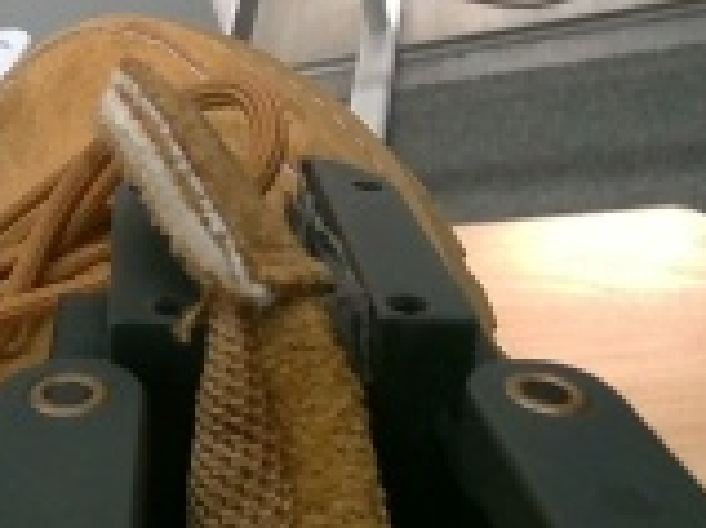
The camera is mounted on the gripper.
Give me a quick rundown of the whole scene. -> Dark gripper jaws are around a tan fabric flap on what looks like a suede shoe or boot, with laces bunched up on the left. Behind it there's a light wood surface on the right, plus a grey textured panel and a shiny metal bar. The picture is a bit blurry.
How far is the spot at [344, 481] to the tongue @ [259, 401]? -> Estimated: 9 millimeters.
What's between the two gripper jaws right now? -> A fuzzy tan fabric flap with a pale cut edge is between the jaws.
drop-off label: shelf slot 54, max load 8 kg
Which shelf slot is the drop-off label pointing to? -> The label says shelf slot 54.
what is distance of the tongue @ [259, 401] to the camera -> I'd estimate 79 millimeters.
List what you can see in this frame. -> A tan shoe or boot with orange-brown laces, dark gripper jaws, a light wood surface, a grey panel and a metal bar or leg.
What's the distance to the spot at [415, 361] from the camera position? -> Depth: 81 millimeters.
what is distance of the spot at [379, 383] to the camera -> Its depth is about 81 millimeters.
